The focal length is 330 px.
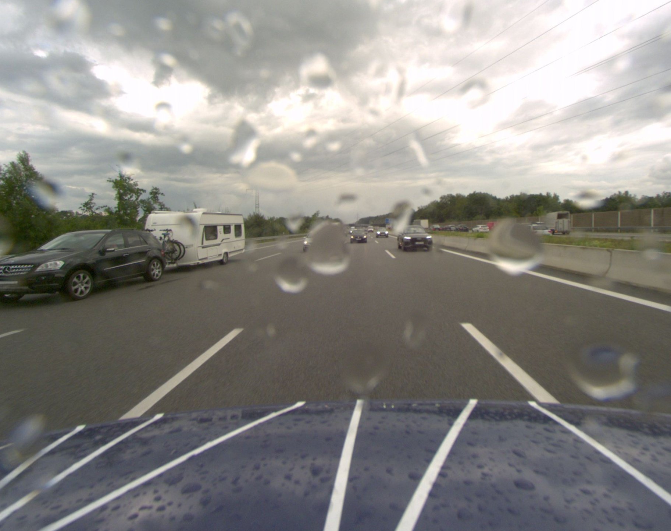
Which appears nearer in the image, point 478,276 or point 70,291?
point 70,291

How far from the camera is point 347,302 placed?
758 cm

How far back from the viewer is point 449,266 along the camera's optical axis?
13380 mm

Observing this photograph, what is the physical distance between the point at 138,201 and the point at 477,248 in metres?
39.6

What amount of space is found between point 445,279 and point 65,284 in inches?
386

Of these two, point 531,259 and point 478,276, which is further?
point 531,259

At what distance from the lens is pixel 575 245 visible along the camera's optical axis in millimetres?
12162

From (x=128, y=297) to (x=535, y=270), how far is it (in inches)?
494

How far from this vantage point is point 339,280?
1087 centimetres

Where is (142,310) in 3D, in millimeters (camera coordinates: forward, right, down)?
(7876, -4200, 949)

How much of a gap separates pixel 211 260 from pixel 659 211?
47.2 metres

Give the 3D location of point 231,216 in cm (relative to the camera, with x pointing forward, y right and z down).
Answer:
(1727, -519, -254)

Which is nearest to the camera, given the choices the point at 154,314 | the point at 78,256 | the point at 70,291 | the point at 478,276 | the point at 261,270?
the point at 154,314

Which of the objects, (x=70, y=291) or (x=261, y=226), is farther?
(x=261, y=226)

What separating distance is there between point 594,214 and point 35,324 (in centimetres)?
5909

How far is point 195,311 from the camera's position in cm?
748

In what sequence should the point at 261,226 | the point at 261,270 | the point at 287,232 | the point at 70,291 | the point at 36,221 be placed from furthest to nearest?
the point at 287,232
the point at 261,226
the point at 36,221
the point at 261,270
the point at 70,291

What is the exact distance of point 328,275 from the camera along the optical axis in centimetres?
1206

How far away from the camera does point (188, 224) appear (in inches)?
561

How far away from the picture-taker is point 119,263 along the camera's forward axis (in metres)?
10.0

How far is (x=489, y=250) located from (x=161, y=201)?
4212 centimetres

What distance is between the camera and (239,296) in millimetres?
8889

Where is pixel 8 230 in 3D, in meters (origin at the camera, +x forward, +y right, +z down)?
(19.99, -18.02, -2.06)
